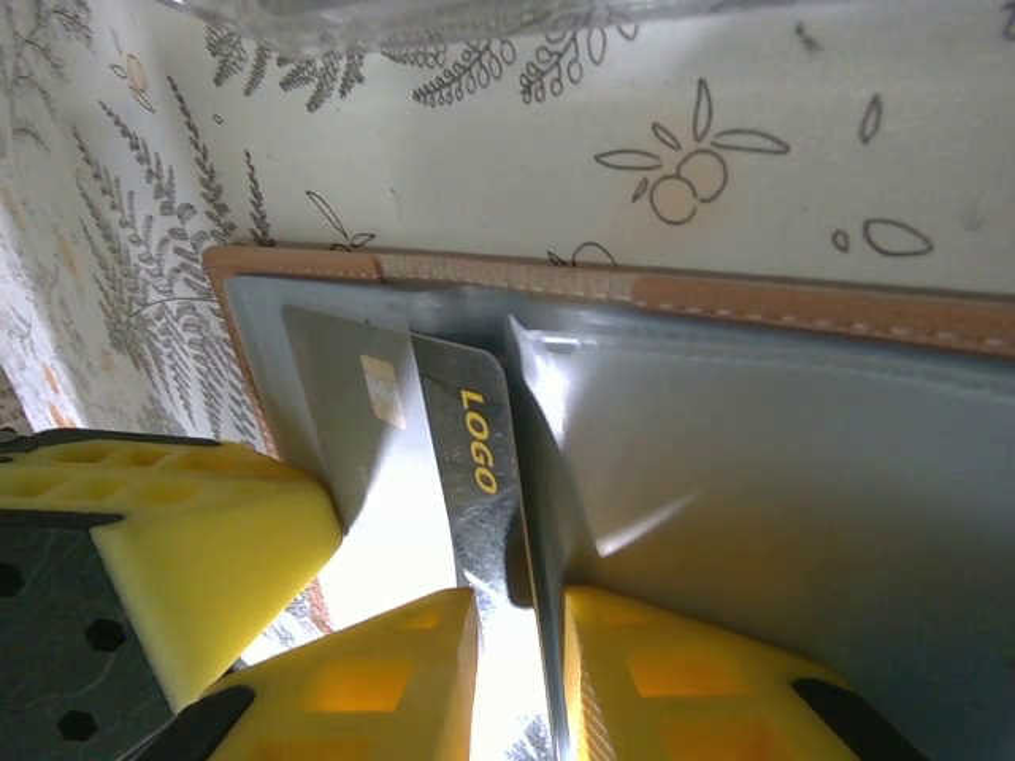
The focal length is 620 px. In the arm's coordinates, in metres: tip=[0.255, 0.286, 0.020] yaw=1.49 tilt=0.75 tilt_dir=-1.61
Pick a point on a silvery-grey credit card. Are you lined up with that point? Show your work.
Silvery-grey credit card: pixel (341, 397)
Where the gripper would land if lowered straight down: (537, 600)
Error right in the image ≈ -0.045 m
Error up in the image ≈ 0.021 m
Image right, in the arm's axes = (cos(yaw), sin(yaw)) = (cos(1.49), sin(1.49)) = (0.081, 0.997)
Image up, in the arm's axes = (-sin(yaw), cos(yaw)) = (-0.997, 0.081)
Move = error right × image right + error up × image up = -0.045 × (0.081, 0.997) + 0.021 × (-0.997, 0.081) = (-0.025, -0.043) m
New position = tip + move = (0.255, 0.286) + (-0.025, -0.043) = (0.230, 0.243) m
Distance to move = √((-0.025)² + (-0.043)²) = 0.050 m
Lined up (within 0.02 m)? 0.050 ≥ 0.02, so no
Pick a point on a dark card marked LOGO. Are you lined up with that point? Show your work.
Dark card marked LOGO: pixel (481, 458)
Where the gripper would land if lowered straight down: (537, 600)
Error right in the image ≈ -0.010 m
Error up in the image ≈ 0.023 m
Image right, in the arm's axes = (cos(yaw), sin(yaw)) = (cos(1.49), sin(1.49)) = (0.081, 0.997)
Image up, in the arm's axes = (-sin(yaw), cos(yaw)) = (-0.997, 0.081)
Move = error right × image right + error up × image up = -0.010 × (0.081, 0.997) + 0.023 × (-0.997, 0.081) = (-0.024, -0.008) m
New position = tip + move = (0.255, 0.286) + (-0.024, -0.008) = (0.231, 0.278) m
Distance to move = √((-0.024)² + (-0.008)²) = 0.025 m
Lined up (within 0.02 m)? 0.025 ≥ 0.02, so no
